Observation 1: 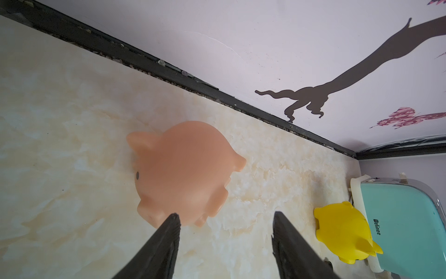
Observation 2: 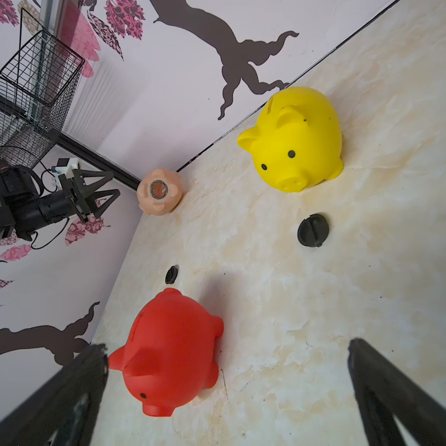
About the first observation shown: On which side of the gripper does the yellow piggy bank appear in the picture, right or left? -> Right.
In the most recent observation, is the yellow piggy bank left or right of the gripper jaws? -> Right.
